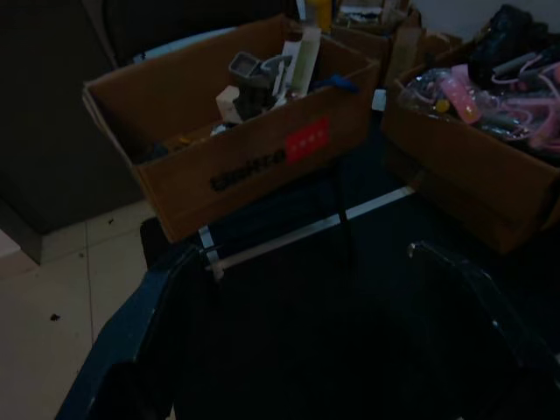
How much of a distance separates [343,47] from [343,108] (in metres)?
0.129

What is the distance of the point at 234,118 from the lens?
716mm

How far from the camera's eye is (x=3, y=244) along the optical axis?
1.099 metres

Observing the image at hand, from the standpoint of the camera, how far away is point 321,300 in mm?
921

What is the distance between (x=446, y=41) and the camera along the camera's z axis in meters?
1.176

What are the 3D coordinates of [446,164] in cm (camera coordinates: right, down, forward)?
(42.2, -11.4, 91.6)

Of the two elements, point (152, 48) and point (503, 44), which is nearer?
point (152, 48)

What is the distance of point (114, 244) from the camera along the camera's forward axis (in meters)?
1.153

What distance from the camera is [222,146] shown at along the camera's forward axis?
0.531 metres

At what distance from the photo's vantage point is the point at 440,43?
1.176 meters

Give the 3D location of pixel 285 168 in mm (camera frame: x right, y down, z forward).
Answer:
(5, -72, 647)

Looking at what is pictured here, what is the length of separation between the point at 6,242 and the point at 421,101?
127.3 cm

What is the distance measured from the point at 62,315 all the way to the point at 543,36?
1.502m

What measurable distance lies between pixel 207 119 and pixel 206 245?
1.406 feet

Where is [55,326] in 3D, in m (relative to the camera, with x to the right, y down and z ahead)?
(-0.626, 0.326, 0.973)

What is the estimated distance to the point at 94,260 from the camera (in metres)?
1.119

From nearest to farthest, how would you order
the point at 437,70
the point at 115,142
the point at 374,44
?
1. the point at 115,142
2. the point at 437,70
3. the point at 374,44

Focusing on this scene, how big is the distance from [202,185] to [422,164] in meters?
0.672

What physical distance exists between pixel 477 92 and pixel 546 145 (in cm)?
22.4

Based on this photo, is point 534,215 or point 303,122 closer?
point 303,122

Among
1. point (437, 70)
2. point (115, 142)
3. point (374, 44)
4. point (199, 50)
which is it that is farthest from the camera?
point (374, 44)

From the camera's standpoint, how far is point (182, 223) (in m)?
0.594

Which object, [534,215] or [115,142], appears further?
[534,215]
